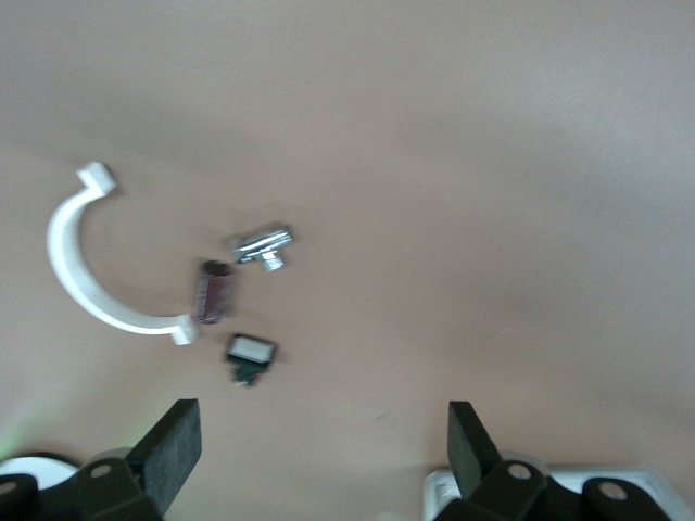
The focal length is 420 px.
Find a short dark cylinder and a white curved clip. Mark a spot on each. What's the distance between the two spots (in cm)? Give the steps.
Short dark cylinder: at (214, 291), depth: about 41.5 cm
White curved clip: at (81, 272), depth: about 43.6 cm
Offset in the image plane: about 14.8 cm
Depth offset = 43.6 - 41.5 = 2.1 cm
Straight-line distance = sqrt(offset in the image plane^2 + depth offset^2) = sqrt(14.8^2 + 2.1^2) = 14.9 cm
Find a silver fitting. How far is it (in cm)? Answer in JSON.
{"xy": [263, 245], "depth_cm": 39.7}
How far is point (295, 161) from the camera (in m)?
0.378
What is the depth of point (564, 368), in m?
0.470
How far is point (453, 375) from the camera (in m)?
0.481
